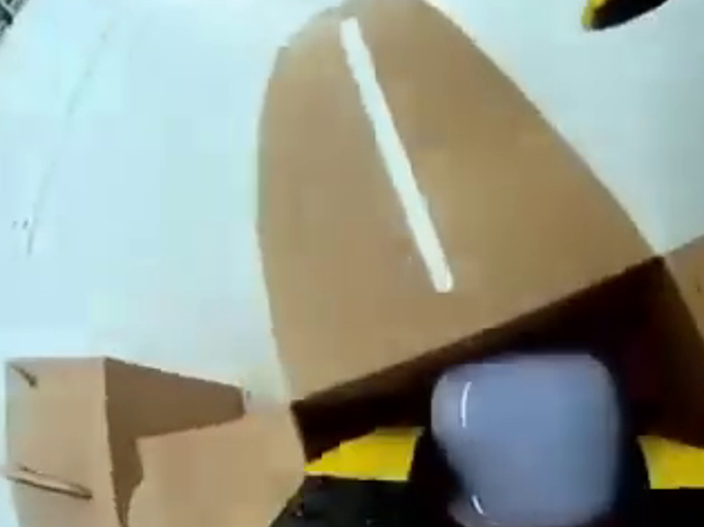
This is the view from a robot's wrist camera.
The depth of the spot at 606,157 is 7in.
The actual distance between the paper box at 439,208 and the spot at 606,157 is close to 5in.
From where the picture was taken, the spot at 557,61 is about 8in away.
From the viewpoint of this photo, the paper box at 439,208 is 4in away.
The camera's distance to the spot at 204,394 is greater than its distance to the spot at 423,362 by 3in.
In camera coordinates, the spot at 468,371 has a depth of 4in.
